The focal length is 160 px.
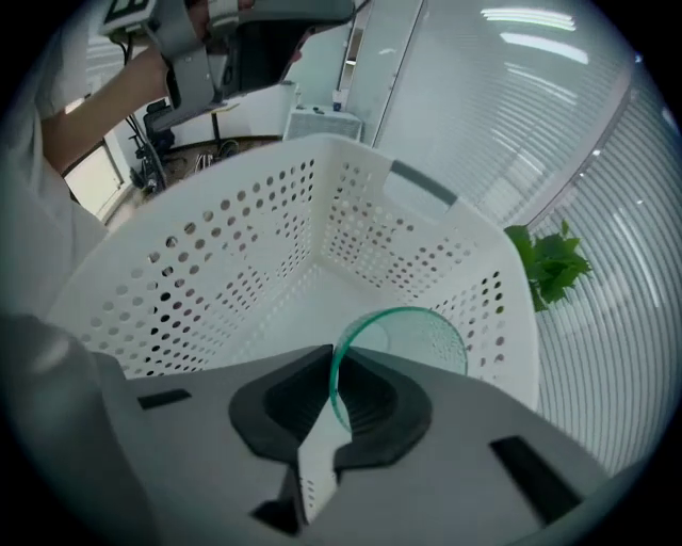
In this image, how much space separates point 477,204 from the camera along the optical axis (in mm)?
427

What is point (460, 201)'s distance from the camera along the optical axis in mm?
156

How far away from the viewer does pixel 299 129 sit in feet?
3.431

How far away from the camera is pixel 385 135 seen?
0.866m

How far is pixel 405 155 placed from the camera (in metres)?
0.736

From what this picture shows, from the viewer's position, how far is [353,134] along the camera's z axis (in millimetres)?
1191

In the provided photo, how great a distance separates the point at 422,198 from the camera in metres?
0.655

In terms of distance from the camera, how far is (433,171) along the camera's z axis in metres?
0.588
